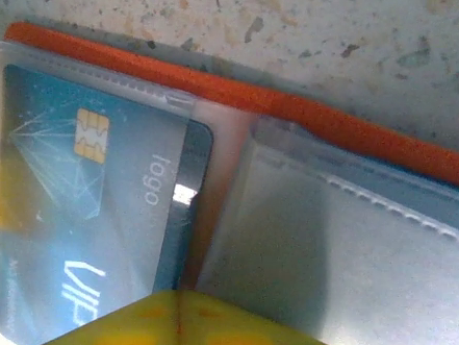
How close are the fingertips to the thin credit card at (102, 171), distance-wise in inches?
about 1.4 in
